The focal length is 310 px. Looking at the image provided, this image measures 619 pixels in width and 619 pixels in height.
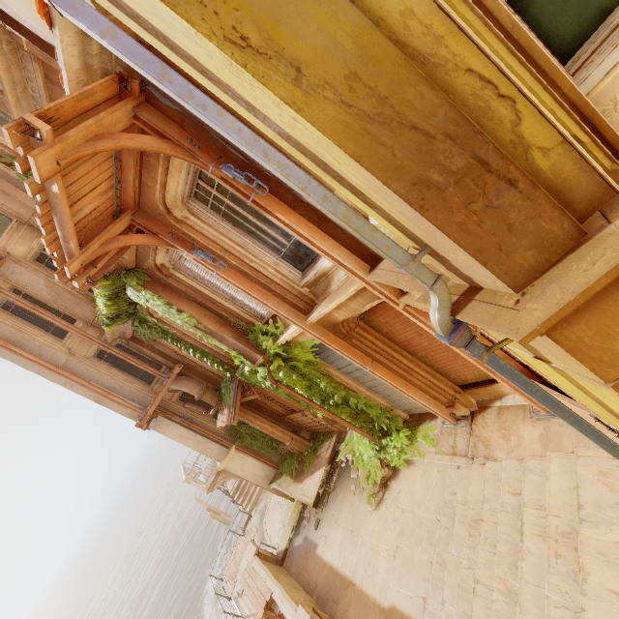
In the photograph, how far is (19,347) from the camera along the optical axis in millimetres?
10898

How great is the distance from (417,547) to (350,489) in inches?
123

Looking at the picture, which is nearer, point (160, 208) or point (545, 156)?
point (545, 156)

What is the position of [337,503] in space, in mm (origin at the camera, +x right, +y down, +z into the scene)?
(884, 6222, 9930)

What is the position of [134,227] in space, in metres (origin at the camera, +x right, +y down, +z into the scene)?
(-3.41, -1.60, 6.04)

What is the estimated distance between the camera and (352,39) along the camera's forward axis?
1.51 m

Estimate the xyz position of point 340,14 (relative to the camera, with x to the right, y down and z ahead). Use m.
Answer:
(0.15, -1.40, 1.47)

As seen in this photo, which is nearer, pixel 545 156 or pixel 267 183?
pixel 545 156

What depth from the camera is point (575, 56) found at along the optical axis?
1.88m

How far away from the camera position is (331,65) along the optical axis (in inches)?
61.4

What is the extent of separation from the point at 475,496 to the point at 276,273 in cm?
568

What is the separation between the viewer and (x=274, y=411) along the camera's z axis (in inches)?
518

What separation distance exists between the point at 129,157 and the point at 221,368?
734 cm

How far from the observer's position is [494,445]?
656 centimetres

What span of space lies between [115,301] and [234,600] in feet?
54.8

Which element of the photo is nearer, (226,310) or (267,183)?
(267,183)

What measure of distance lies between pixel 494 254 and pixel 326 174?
126cm

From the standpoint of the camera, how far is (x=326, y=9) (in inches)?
57.6

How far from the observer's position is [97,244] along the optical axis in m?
5.18

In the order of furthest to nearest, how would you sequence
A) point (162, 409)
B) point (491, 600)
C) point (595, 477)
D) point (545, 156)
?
point (162, 409) → point (491, 600) → point (595, 477) → point (545, 156)

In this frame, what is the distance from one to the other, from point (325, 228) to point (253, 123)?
8.35ft

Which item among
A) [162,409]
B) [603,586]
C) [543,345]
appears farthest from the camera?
[162,409]

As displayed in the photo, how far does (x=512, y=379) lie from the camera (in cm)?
273
